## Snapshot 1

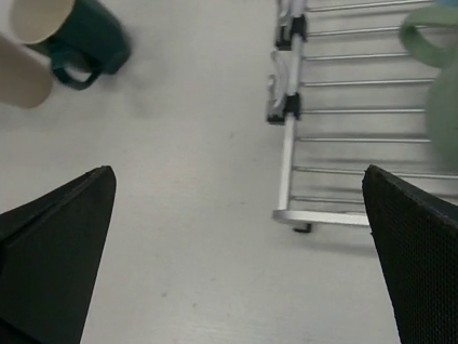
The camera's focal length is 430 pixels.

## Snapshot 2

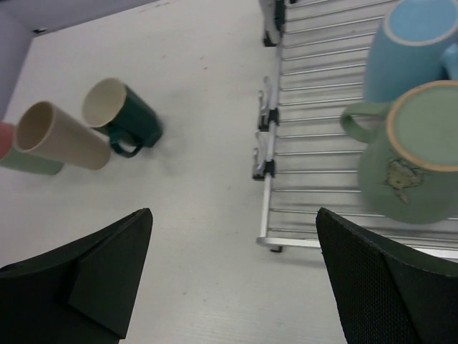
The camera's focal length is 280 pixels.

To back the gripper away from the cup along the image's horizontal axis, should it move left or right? Right
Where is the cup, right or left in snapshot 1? Left
